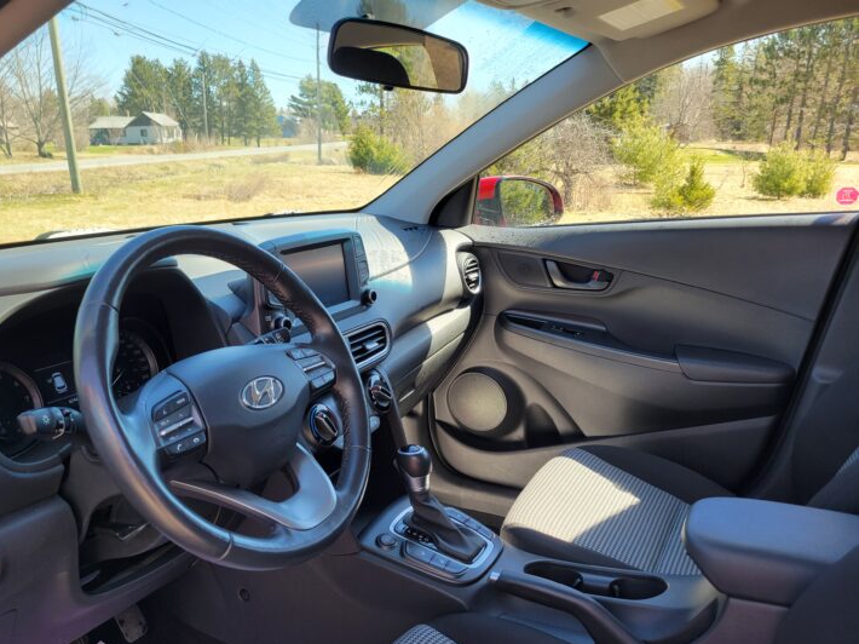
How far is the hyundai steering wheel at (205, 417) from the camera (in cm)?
76.9
